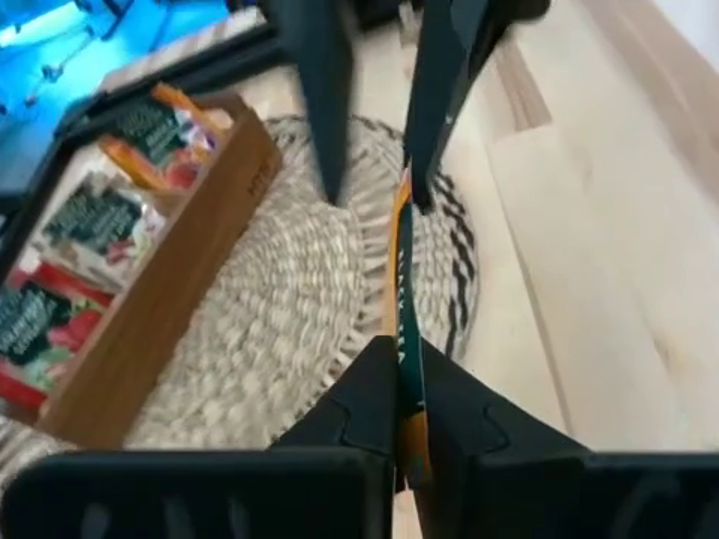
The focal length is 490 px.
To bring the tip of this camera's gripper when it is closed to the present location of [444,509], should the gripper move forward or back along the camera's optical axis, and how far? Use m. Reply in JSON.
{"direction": "back", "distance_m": 0.039}

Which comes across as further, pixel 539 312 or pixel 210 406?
pixel 210 406

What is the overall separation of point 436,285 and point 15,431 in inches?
11.42

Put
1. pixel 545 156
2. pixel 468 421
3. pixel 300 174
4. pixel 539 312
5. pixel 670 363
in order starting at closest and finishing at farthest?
pixel 468 421, pixel 670 363, pixel 539 312, pixel 545 156, pixel 300 174

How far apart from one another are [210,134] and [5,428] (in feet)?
0.79

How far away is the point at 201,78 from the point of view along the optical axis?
512 millimetres

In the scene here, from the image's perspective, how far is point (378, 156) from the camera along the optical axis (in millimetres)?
338

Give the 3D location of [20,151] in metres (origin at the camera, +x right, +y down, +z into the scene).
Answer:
(-2.098, -0.727, 2.959)

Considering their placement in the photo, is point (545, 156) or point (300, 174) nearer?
point (545, 156)

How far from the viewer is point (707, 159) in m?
0.25

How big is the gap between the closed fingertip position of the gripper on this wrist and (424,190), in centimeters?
4.0

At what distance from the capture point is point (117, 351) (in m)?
0.27

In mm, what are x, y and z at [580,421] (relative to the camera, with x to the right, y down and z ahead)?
(90, 62, 197)

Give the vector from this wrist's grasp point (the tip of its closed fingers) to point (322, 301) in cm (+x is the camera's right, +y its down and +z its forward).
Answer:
(-3.0, -0.2, 17.1)

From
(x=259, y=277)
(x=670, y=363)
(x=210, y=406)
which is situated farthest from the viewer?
(x=259, y=277)

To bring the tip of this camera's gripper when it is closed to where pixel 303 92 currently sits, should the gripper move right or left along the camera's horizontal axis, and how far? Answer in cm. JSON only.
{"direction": "left", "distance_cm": 2.3}

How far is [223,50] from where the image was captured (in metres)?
0.53

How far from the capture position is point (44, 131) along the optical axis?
9.893ft

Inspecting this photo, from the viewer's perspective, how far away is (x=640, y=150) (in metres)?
0.27

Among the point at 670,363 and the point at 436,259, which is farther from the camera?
the point at 436,259

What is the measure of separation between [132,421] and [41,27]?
5138 millimetres

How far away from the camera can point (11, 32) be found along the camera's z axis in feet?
13.71

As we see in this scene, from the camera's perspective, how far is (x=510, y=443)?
60 millimetres

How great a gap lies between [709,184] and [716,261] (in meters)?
0.05

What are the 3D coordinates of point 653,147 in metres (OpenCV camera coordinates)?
(0.160, -0.066, 0.264)

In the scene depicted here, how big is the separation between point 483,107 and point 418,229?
0.12m
